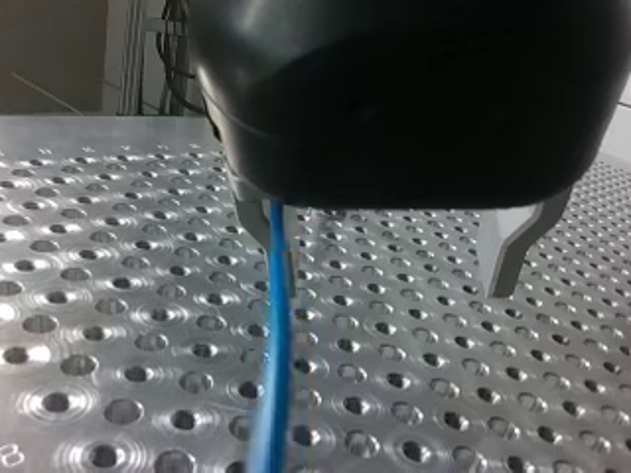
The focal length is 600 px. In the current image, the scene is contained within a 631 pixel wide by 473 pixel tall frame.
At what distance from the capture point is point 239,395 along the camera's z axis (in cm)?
15.3

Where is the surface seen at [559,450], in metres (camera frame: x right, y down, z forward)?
(0.067, 0.059, 0.160)

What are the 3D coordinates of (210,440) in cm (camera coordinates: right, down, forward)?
(-2.4, 4.6, 13.6)

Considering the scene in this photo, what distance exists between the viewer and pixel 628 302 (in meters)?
0.27

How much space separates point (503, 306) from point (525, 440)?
8.2 cm

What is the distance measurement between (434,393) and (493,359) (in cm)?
3.5

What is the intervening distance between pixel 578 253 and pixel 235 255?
0.654ft

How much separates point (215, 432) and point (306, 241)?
4.79 inches

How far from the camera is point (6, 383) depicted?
0.14 m

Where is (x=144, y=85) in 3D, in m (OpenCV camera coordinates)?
(-0.569, -0.505, 2.066)

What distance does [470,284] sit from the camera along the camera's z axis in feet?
0.81

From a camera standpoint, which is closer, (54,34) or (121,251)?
(121,251)

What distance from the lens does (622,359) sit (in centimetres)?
21.7

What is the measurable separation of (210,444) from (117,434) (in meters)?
0.02

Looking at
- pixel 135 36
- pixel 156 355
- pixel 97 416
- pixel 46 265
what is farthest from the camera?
pixel 135 36

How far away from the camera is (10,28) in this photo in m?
2.27

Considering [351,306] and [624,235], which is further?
[624,235]

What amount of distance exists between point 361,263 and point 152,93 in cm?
199.2

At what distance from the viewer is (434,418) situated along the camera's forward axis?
0.16 m

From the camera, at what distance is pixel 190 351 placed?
6.50 inches

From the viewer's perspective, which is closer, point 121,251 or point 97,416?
point 97,416

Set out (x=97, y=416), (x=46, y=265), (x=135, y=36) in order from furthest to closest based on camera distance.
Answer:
(x=135, y=36), (x=46, y=265), (x=97, y=416)

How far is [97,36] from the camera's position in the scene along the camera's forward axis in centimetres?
250.7
